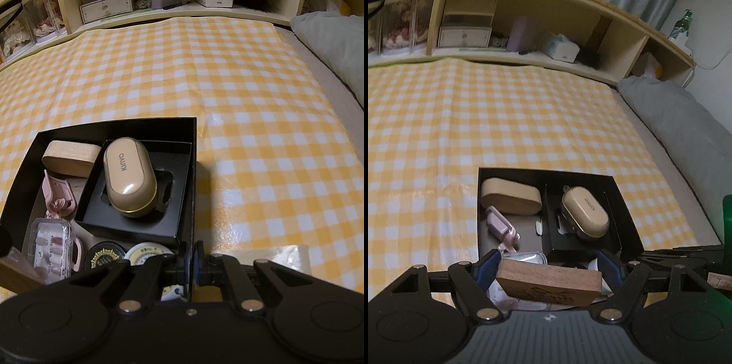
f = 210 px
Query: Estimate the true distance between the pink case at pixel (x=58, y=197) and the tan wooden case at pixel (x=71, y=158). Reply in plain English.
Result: The real-world distance between the pink case at pixel (x=58, y=197) and the tan wooden case at pixel (x=71, y=158) is approximately 4.6 cm.
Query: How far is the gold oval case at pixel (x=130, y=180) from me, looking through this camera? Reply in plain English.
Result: The distance between the lens and the gold oval case at pixel (x=130, y=180) is 15.7 cm.
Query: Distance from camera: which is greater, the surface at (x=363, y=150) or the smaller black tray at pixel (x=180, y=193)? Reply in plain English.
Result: Of the surface at (x=363, y=150) and the smaller black tray at pixel (x=180, y=193), the more remote from the camera is the surface at (x=363, y=150).
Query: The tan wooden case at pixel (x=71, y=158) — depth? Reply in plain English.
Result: From where the picture was taken, the tan wooden case at pixel (x=71, y=158) is about 21.0 cm away.
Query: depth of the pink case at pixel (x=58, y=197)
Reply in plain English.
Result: Relative to the camera, the pink case at pixel (x=58, y=197) sits at a depth of 20.2 cm.
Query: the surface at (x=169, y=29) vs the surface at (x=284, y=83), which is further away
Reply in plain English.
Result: Out of the surface at (x=169, y=29) and the surface at (x=284, y=83), the one further from the camera is the surface at (x=169, y=29).
